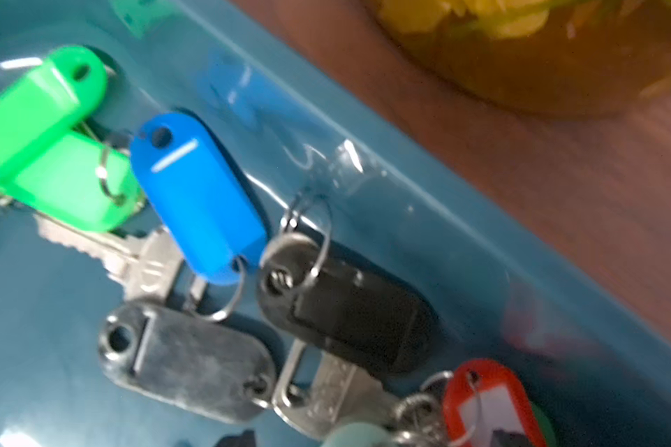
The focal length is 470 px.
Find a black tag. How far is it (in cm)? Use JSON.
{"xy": [349, 311], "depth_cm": 12.4}
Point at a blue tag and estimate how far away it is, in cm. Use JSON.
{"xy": [197, 195], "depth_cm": 12.4}
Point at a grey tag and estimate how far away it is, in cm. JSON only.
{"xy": [183, 355], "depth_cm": 12.3}
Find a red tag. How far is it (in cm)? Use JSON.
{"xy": [488, 413], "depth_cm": 11.3}
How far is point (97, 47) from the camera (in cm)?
13.4
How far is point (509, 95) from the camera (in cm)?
13.6
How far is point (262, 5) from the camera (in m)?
0.151
